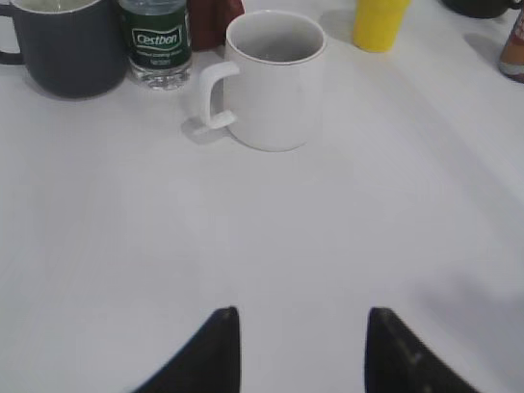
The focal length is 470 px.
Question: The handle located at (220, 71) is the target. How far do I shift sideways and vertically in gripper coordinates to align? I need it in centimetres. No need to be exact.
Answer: 6 centimetres left, then 5 centimetres up

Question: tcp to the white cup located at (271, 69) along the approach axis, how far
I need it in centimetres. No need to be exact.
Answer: ~28 centimetres

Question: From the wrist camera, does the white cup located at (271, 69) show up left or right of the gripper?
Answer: left

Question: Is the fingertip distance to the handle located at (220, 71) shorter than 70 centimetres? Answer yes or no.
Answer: yes

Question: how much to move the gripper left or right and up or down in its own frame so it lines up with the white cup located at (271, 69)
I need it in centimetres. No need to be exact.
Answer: 2 centimetres left, then 5 centimetres up

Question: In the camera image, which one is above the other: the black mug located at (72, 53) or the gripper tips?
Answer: the black mug located at (72, 53)

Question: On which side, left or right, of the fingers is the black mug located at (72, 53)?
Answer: left

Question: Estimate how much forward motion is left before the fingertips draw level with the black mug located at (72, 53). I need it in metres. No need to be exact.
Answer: ~0.32 metres

